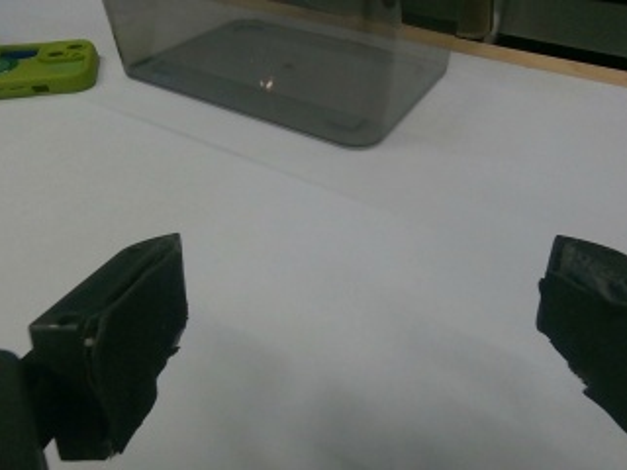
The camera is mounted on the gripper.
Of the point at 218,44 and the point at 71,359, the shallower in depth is the point at 71,359.
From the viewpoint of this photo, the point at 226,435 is 14.4 centimeters away.
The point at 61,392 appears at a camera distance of 6.3 centimeters.
